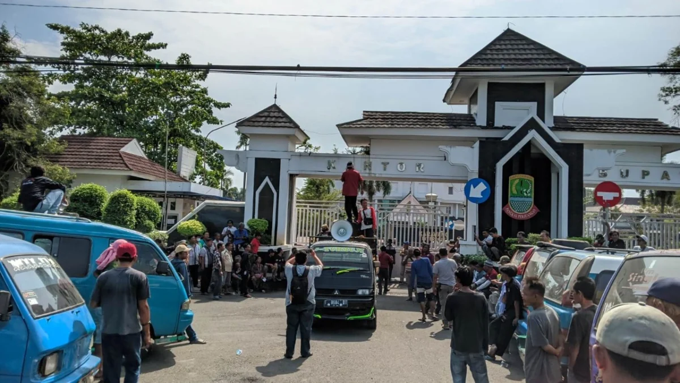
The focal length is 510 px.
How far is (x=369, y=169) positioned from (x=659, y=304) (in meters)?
13.9

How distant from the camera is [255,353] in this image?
336 inches

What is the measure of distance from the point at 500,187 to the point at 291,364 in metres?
10.8

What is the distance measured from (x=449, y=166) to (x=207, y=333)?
10.5 metres

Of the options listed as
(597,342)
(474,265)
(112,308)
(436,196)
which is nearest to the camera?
(597,342)

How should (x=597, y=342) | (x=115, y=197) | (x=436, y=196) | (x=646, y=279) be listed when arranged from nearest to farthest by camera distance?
(x=597, y=342)
(x=646, y=279)
(x=115, y=197)
(x=436, y=196)

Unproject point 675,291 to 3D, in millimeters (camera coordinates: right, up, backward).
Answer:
(2253, -673, -3453)

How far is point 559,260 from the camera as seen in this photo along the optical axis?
7.27 meters

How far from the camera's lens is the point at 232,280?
15.7m

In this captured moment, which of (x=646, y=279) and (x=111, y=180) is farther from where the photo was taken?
(x=111, y=180)

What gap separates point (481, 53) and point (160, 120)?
79.8 ft

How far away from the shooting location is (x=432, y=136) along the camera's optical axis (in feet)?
59.5

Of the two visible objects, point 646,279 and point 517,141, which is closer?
point 646,279

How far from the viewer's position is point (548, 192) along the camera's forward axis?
1738 centimetres

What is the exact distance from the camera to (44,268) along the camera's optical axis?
4.86 meters

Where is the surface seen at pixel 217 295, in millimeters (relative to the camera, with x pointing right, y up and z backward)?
(-3401, -2904, -14336)

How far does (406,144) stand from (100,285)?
1438cm

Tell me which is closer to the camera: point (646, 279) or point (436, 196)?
point (646, 279)

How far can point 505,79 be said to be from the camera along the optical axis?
17906 mm

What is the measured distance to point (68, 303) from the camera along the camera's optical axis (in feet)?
16.0

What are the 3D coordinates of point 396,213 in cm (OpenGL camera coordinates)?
(202, -79, -1844)

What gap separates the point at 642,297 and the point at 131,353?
488cm

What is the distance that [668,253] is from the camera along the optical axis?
4230mm
